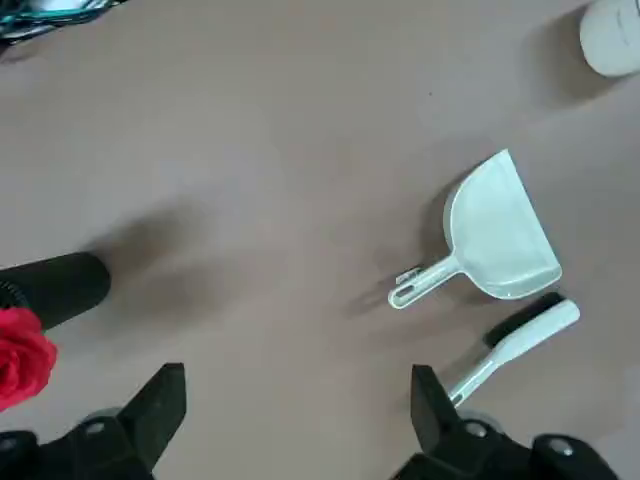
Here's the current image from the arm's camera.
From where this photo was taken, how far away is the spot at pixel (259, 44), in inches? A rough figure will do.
24
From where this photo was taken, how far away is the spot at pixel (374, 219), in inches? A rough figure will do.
25
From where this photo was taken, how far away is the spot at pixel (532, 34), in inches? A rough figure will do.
24
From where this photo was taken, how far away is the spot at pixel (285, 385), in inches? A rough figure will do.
26
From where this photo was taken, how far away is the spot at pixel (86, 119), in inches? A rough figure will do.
24
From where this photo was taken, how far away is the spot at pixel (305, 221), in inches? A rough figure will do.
25
